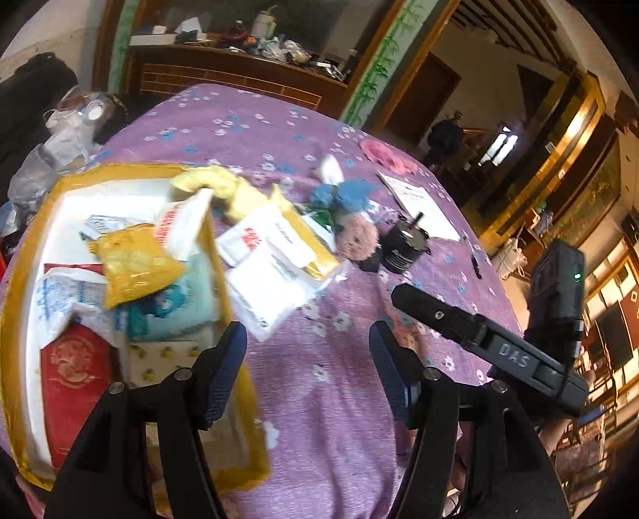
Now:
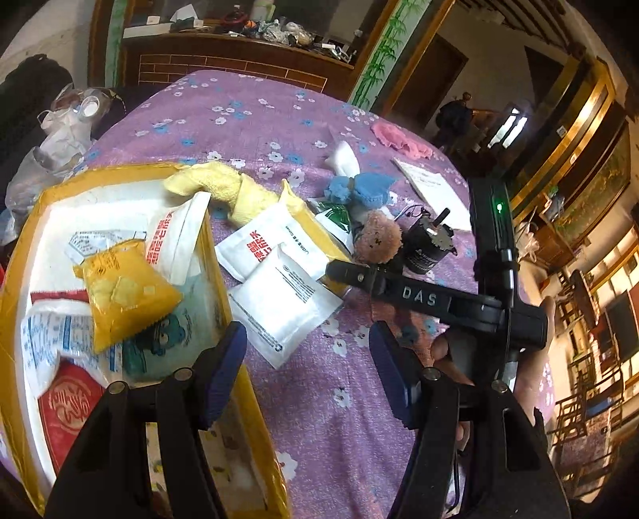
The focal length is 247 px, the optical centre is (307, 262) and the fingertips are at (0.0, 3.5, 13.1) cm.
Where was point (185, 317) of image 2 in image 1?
[187, 286]
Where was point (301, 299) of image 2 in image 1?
[285, 282]
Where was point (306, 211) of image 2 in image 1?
[293, 212]
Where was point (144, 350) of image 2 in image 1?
[148, 315]
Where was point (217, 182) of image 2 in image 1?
[218, 183]
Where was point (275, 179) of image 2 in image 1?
[267, 185]
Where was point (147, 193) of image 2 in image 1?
[155, 190]
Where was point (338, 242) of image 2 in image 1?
[321, 240]
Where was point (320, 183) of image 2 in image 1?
[307, 191]
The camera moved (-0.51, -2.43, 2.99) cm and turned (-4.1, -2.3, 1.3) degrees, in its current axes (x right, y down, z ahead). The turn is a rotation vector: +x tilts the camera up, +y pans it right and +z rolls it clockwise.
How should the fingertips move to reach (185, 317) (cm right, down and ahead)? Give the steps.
Same point in image 1: (187, 286)
Lens distortion: significant, but it mostly cancels in the depth
With the camera's turn undone = (187, 286) rotated by (4.1, 2.3, -1.3) degrees = (200, 271)
Parallax in y = 271 - 317 = -46 px
Pixels from centre = 271 - 262 = 9 px
Depth = (focal length * move down - pixels from centre * move ahead) / parallax = (247 * (-2.43) - 9 * 2.99) / (-46) = (-600.21 - 26.91) / (-46) = -627.12 / (-46) = 13.6 cm
Right of the camera: about -7.5 cm
Down from the camera: about 3.3 cm
From the fingertips = (right, down, depth) - fingertips = (-7.5, 3.3, 13.6) - (0.0, 3.5, 13.1) = (-7.5, -0.2, 0.5) cm
Between the fingers? no
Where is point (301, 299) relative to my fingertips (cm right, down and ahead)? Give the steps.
Same point in image 1: (285, 282)
Lens distortion: small
With the camera's turn undone = (285, 282) rotated by (4.1, 2.3, -1.3) degrees = (295, 265)
Parallax in y = 265 - 299 = -34 px
Pixels from centre = 265 - 262 = 3 px
Depth = (focal length * move down - pixels from centre * move ahead) / parallax = (247 * (-2.43) - 3 * 2.99) / (-34) = (-600.21 - 8.97) / (-34) = -609.18 / (-34) = 17.9 cm
Right of the camera = (x - centre x) * depth / focal length = (301 - 307) * 17.9 / 247 = -0.4 cm
Down from the camera = (y - centre y) * depth / focal length = (299 - 262) * 17.9 / 247 = 2.7 cm
From the fingertips = (right, down, depth) - fingertips = (-0.4, 2.7, 17.9) - (0.0, 3.5, 13.1) = (-0.4, -0.8, 4.8) cm
Between the fingers? no
